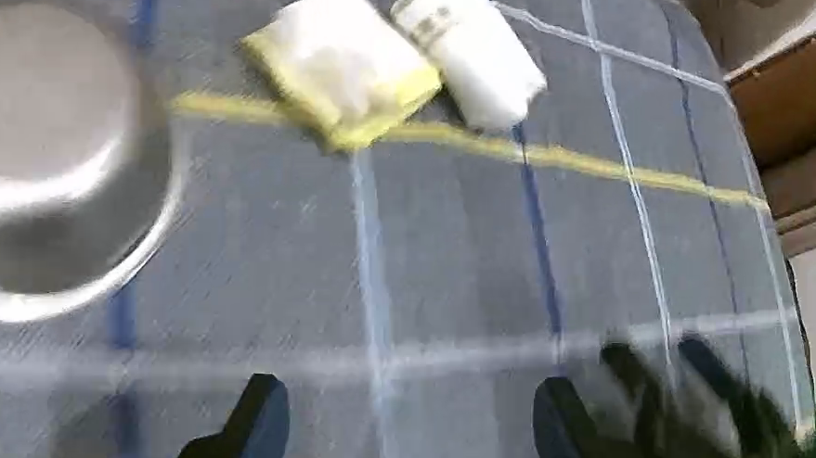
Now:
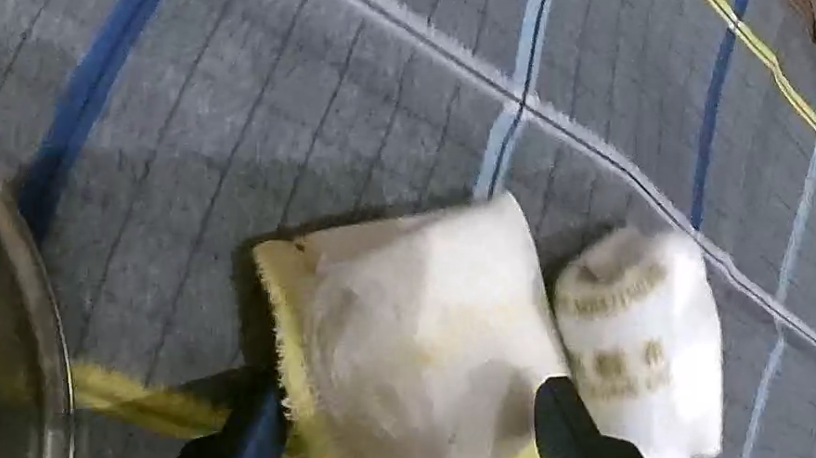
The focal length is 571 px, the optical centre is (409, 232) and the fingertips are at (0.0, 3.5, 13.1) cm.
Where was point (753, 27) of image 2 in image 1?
out of view
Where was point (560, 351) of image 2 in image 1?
[403, 35]
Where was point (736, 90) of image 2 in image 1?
out of view
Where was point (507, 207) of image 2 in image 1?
out of view
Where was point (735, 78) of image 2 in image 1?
out of view
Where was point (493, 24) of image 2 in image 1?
out of view
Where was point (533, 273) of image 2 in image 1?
[374, 8]
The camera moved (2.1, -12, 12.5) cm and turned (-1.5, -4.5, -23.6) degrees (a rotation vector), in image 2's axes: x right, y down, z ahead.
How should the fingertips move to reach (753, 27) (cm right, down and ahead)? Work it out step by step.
Match in image 1: out of view, so can't triangulate
Estimated depth ≈ 23.2 cm
Right of the camera ≈ 17.0 cm
Down from the camera ≈ -10.2 cm
From the fingertips = (right, down, depth) - fingertips = (17.0, -10.2, 23.2) - (0.0, 3.5, 13.1) = (17.0, -13.7, 10.1) cm
Between the fingers? no
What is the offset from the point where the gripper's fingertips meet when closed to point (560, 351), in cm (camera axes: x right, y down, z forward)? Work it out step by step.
Match in image 1: (403, 35)
Lens distortion: small
Corrected for the turn = (403, 35) rotated by (1.5, 4.5, 23.6) degrees = (531, 40)
Shift in y = 40 - 351 = -311 px
Pixels from centre = 40 - 232 = -192 px
Depth = (focal length * move down - pixels from centre * move ahead) / shift = (571 * (-12) - (-192) * 12.5) / (-311) = (-6852 - (-2400)) / (-311) = -4452 / (-311) = 14.3 cm
Right of the camera ≈ 3.9 cm
Down from the camera ≈ 3.1 cm
From the fingertips = (right, down, depth) - fingertips = (3.9, 3.1, 14.3) - (0.0, 3.5, 13.1) = (3.9, -0.4, 1.2) cm
Between the fingers? maybe
